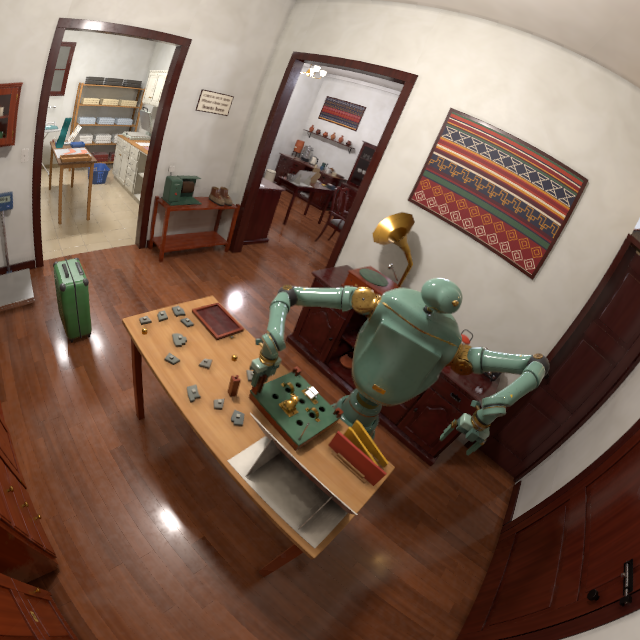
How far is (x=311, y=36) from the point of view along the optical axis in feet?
7.973

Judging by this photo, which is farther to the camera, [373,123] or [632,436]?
[373,123]

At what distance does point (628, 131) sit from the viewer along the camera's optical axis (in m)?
1.179

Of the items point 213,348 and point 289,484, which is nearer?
point 289,484

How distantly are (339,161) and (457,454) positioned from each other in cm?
685.5

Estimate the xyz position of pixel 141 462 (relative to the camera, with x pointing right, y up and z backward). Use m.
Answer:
(-1.029, -0.822, -1.530)

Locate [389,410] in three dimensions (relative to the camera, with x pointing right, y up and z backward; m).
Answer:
(0.545, -0.710, -2.414)

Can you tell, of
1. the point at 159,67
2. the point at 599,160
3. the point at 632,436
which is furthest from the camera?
the point at 159,67

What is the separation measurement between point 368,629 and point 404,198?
297.5 cm

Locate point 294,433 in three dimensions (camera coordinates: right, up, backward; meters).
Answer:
(-0.096, -0.425, -1.152)

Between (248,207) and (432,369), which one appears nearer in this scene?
(432,369)

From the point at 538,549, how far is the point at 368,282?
2.238 meters

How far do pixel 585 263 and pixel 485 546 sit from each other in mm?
2164

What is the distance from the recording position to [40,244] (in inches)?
87.75

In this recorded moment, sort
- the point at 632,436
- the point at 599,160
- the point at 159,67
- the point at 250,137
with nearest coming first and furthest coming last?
the point at 632,436 < the point at 599,160 < the point at 250,137 < the point at 159,67

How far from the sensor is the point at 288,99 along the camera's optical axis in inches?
116.16

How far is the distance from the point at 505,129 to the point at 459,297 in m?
1.699

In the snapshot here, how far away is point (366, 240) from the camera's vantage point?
274.5cm

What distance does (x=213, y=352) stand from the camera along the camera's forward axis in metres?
1.400

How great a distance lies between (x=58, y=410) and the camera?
1.497 m

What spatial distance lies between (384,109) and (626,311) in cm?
647.7

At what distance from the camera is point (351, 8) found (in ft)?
6.820

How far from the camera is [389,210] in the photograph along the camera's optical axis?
8.322ft
